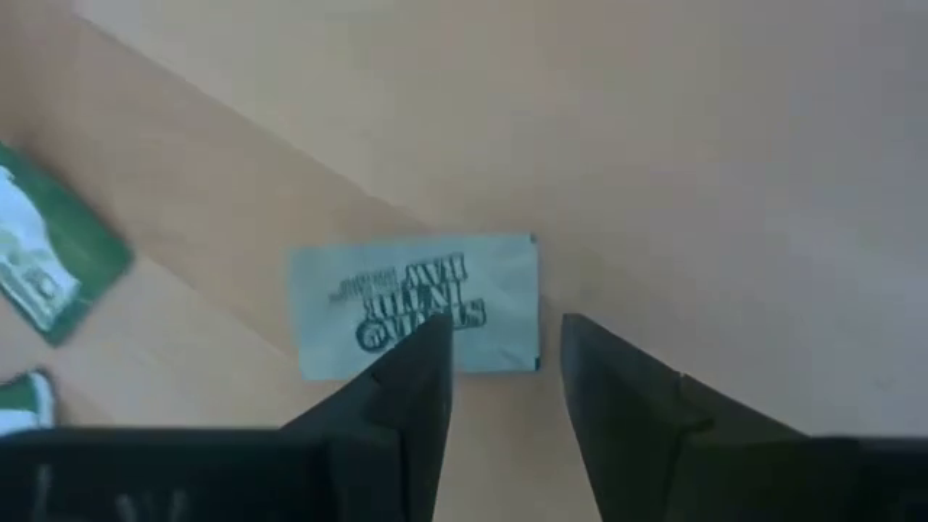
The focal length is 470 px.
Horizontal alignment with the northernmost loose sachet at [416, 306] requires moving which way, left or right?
Left.

